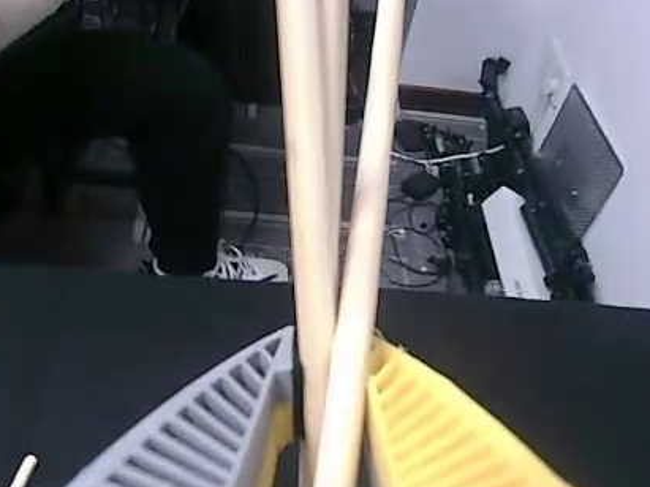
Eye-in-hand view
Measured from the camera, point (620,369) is 524 millimetres away.
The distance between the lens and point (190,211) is 1187 millimetres.
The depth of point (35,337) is 467 millimetres.
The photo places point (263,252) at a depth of 1501 millimetres.
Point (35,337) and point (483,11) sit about 1484 millimetres from each other.
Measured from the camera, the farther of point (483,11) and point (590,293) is point (483,11).
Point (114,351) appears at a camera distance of 470 millimetres.
